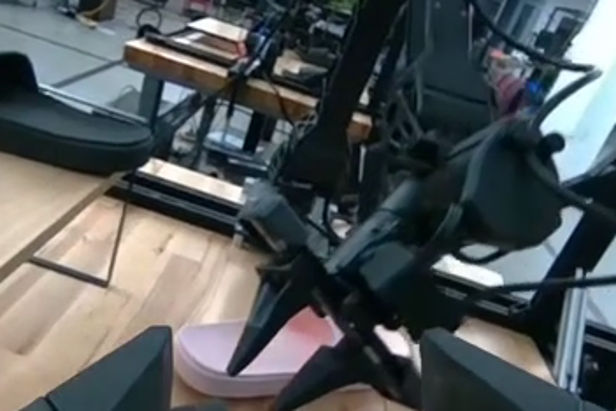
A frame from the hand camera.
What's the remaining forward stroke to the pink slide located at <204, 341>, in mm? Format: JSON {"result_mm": 355}
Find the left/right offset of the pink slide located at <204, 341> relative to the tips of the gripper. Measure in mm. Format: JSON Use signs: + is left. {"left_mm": 55}
